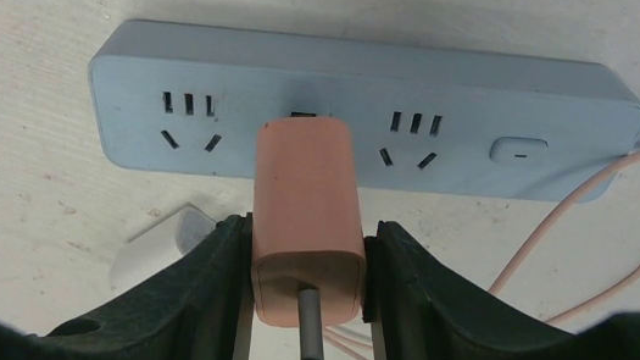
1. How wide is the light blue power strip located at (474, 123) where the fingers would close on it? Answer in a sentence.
The light blue power strip located at (474, 123) is roughly 5 centimeters across.
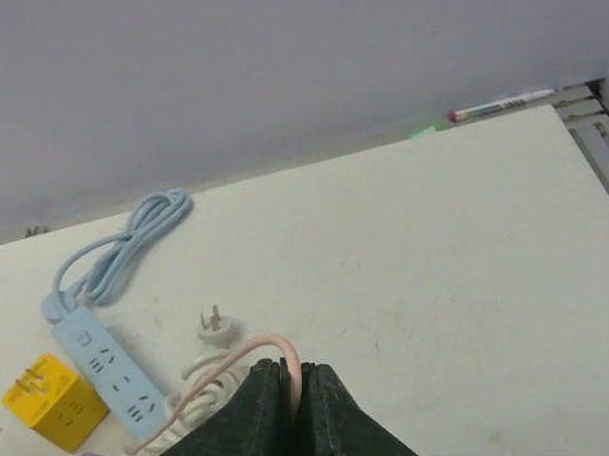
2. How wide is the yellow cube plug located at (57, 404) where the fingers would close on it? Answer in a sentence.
The yellow cube plug located at (57, 404) is roughly 6 centimeters across.
